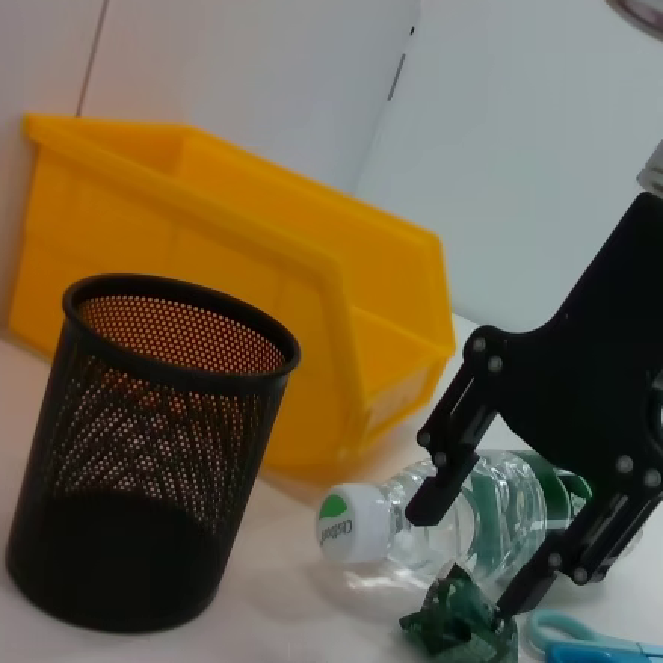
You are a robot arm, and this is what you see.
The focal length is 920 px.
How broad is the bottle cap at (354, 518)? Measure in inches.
around 1.2 inches
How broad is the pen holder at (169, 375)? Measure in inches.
around 3.0 inches
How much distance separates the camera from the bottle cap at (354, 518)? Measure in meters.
around 0.370 meters
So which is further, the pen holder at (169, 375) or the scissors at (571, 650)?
the scissors
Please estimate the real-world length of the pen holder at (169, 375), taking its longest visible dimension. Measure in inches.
around 5.1 inches
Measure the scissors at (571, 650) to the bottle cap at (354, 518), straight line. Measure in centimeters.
around 11.0 centimeters
